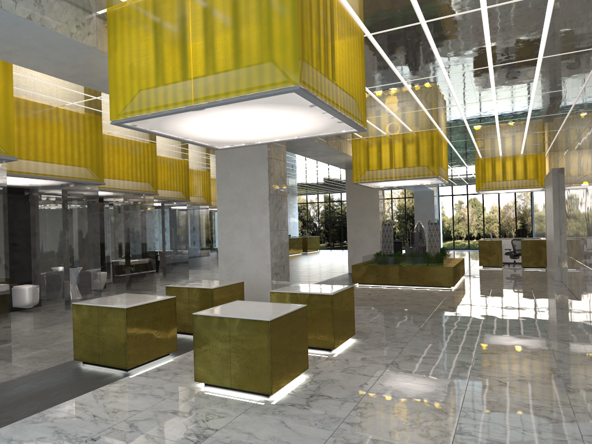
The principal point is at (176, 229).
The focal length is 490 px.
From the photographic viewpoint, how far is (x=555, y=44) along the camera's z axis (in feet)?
31.7

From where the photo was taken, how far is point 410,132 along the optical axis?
18580mm

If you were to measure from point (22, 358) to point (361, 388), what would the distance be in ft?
20.4

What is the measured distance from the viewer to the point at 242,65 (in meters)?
6.43

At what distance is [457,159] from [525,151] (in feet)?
10.3

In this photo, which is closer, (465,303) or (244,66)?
(244,66)

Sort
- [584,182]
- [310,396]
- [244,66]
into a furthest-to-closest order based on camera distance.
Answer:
[584,182], [310,396], [244,66]

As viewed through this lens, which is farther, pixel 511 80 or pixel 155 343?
pixel 511 80

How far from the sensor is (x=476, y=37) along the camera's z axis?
923 centimetres

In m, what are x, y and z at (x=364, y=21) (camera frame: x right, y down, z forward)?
(3.20, -3.53, 8.35)

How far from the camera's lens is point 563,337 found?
33.7 feet

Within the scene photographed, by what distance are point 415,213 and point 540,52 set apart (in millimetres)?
36795

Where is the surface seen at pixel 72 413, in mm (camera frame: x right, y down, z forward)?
(-1408, 2487, 6663)

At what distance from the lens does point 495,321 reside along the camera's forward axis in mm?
12177

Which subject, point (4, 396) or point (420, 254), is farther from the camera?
point (420, 254)

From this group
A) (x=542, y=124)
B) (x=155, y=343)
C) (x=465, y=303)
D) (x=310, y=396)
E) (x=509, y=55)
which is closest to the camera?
(x=310, y=396)

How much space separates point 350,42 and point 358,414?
5.70 meters

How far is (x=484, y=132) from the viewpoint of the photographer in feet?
61.9

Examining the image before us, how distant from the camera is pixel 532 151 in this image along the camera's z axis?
2453 cm

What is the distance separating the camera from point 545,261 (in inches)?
980

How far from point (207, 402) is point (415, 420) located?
105 inches

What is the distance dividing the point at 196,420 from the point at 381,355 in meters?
4.59

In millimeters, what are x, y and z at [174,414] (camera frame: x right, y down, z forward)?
(-33, 2451, 6548)
